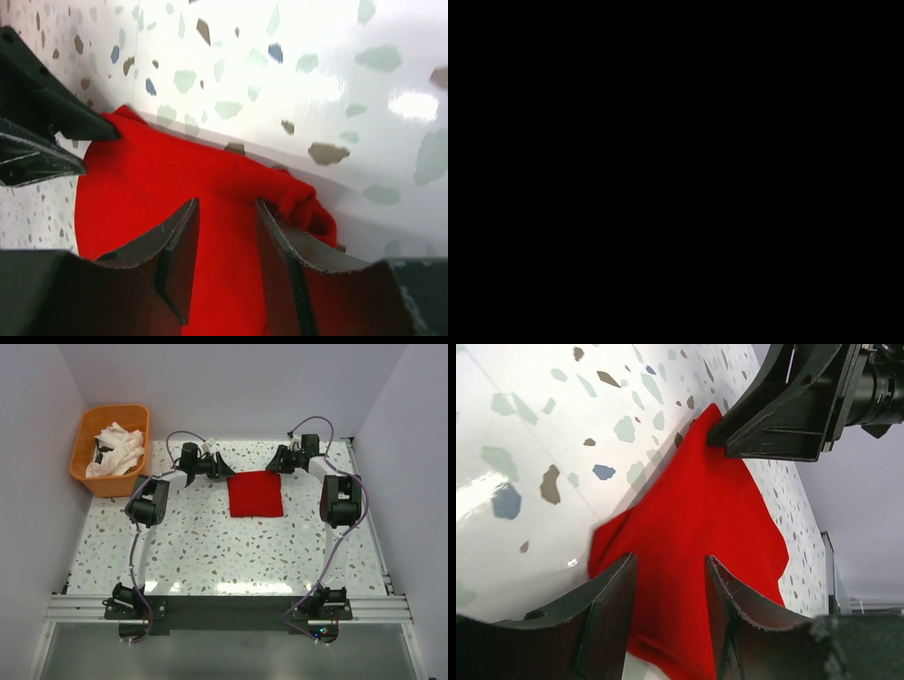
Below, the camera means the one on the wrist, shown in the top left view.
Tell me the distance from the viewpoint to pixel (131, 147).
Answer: approx. 223 mm
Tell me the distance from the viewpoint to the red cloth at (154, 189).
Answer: approx. 212 mm
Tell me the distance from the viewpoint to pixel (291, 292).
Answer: approx. 67 mm
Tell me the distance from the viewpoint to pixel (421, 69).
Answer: approx. 104 mm
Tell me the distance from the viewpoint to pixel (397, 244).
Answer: approx. 118 mm
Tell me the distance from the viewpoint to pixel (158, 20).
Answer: approx. 193 mm
